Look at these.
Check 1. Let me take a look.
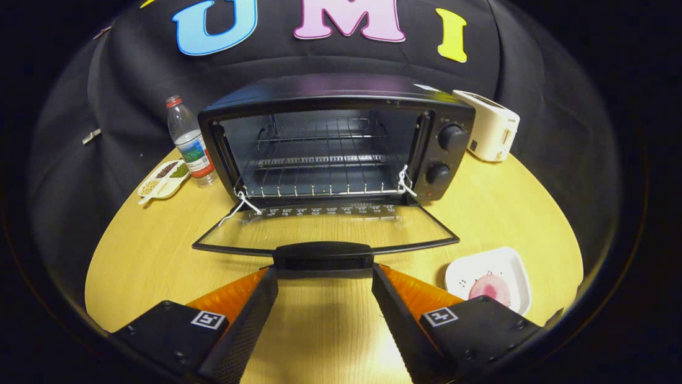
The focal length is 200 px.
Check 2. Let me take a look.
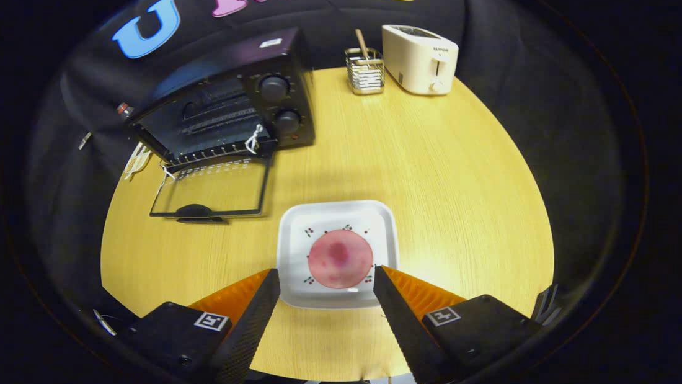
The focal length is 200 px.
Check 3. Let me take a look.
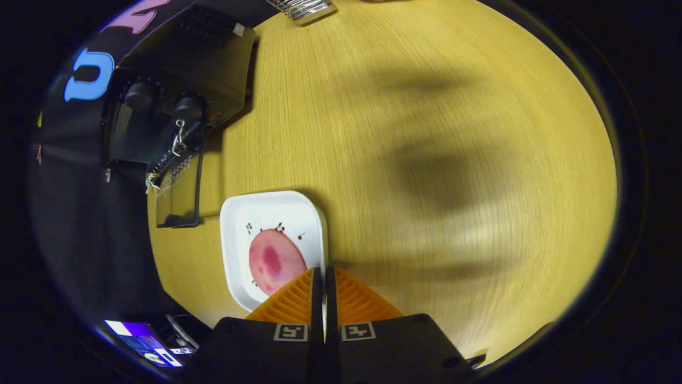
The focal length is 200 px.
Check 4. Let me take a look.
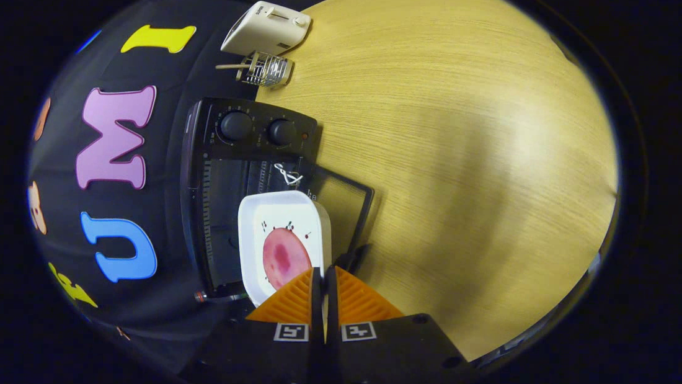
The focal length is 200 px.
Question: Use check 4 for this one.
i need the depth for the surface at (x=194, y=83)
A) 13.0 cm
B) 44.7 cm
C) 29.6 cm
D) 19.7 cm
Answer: B

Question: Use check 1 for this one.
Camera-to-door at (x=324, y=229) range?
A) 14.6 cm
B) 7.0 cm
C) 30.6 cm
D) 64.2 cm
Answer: C

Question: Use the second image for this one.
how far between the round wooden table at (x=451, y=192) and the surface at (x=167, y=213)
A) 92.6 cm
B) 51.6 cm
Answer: B

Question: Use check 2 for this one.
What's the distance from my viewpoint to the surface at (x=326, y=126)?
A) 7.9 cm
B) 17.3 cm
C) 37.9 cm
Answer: C

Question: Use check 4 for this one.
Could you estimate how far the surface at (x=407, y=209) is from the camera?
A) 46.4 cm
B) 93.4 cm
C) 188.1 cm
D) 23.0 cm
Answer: D

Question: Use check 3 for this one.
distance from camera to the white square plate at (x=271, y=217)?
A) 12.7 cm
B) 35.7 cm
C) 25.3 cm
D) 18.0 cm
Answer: D

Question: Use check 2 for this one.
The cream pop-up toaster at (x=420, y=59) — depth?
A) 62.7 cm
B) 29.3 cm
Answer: B

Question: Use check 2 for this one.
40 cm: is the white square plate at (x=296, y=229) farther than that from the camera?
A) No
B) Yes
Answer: A

